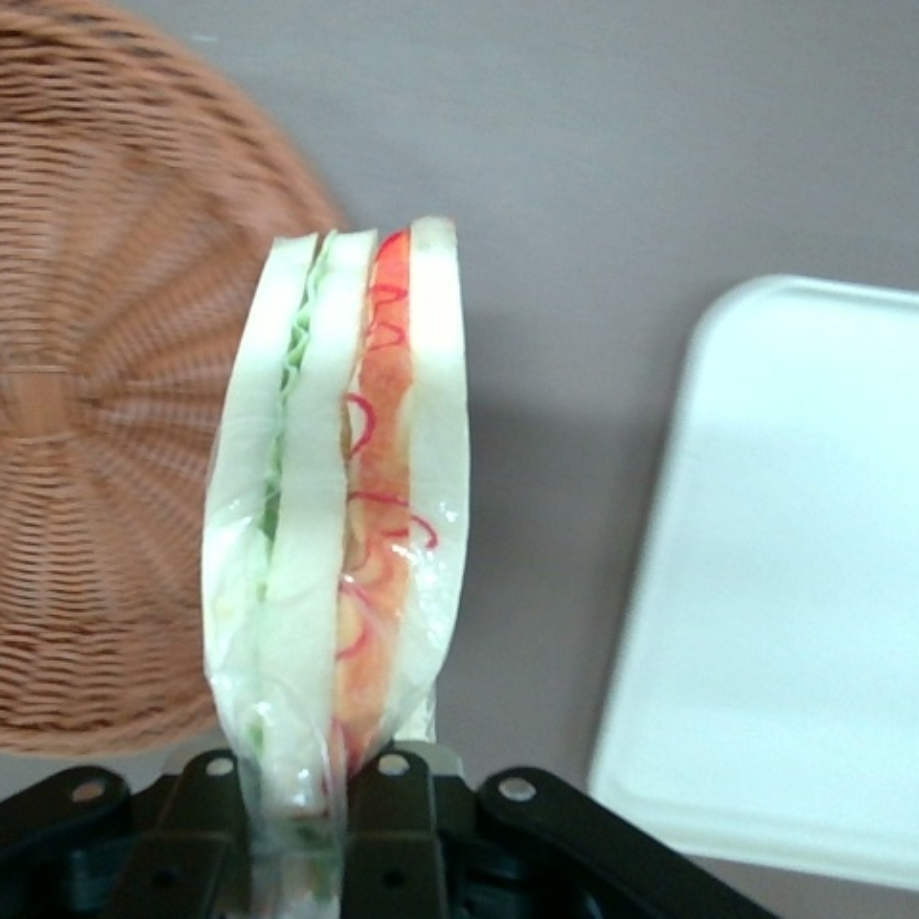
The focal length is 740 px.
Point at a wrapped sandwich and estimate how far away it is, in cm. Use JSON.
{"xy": [341, 517], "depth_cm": 13.6}
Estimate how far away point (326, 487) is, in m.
0.139
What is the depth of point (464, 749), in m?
0.360
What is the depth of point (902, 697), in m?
0.337
